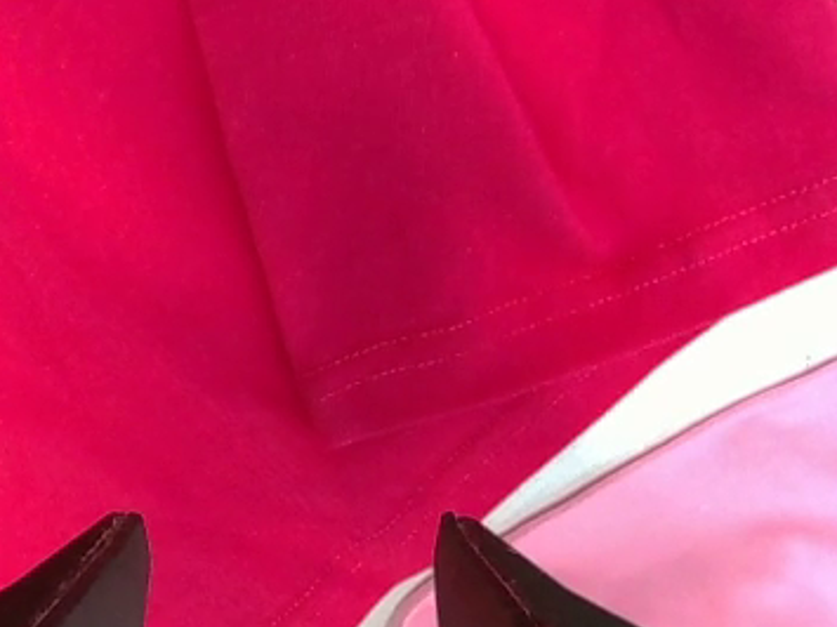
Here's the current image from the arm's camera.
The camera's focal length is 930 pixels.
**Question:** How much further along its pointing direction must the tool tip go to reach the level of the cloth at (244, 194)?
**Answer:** Approx. 0.084 m.

